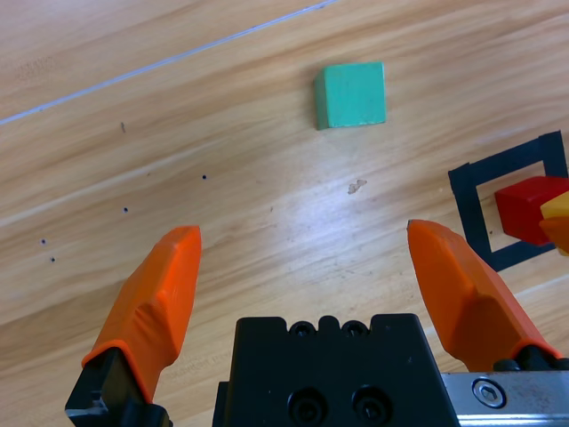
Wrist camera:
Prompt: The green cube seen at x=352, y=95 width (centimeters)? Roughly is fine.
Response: 5 cm

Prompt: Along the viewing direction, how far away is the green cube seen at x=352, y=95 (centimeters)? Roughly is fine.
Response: 23 cm

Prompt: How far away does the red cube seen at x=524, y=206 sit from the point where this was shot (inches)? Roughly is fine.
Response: 10 in

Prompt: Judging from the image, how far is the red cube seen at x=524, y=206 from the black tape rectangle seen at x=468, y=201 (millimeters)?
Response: 42 mm

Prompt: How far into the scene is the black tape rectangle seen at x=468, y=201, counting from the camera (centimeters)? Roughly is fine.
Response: 30 cm

